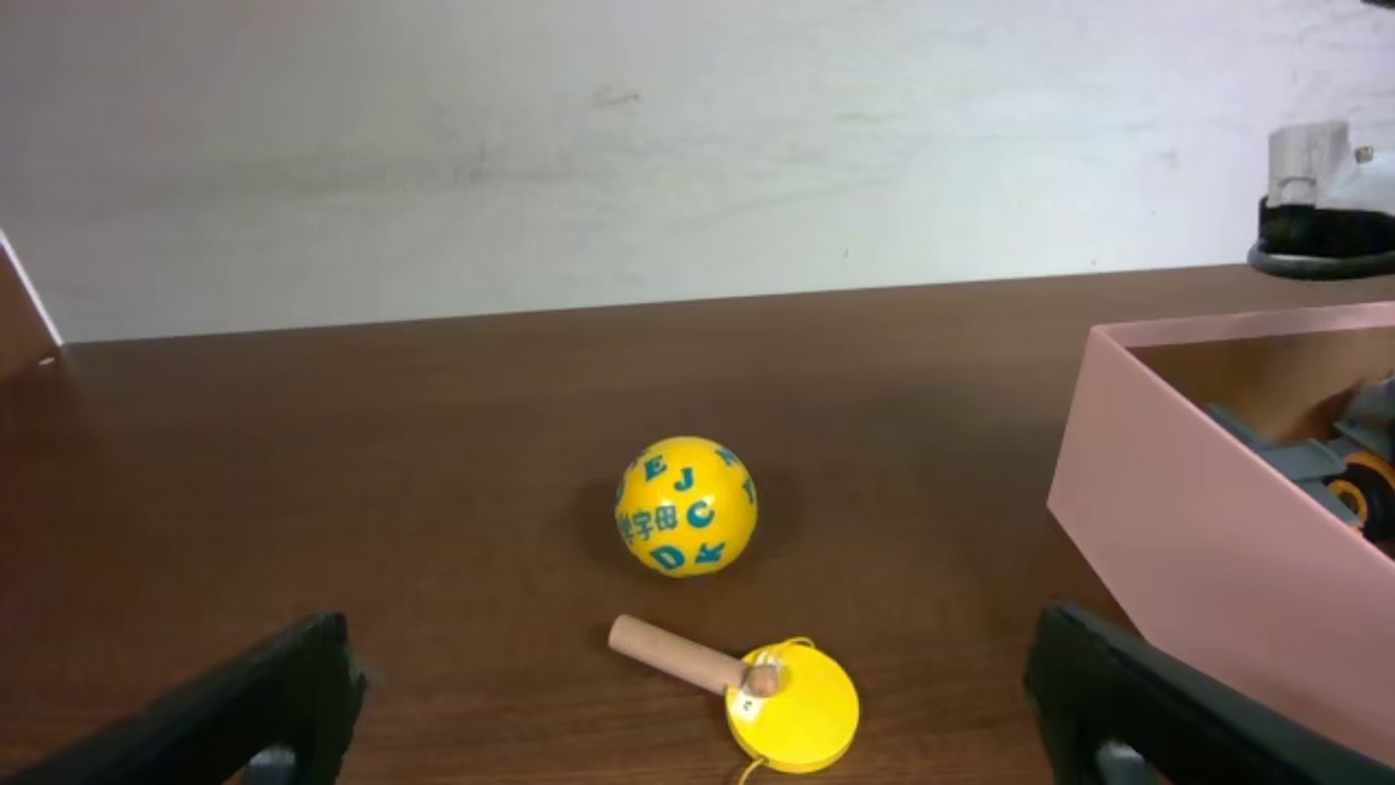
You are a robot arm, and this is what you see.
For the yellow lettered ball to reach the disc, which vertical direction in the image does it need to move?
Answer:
down
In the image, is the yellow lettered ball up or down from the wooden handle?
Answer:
up
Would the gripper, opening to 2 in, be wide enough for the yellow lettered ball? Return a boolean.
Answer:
False
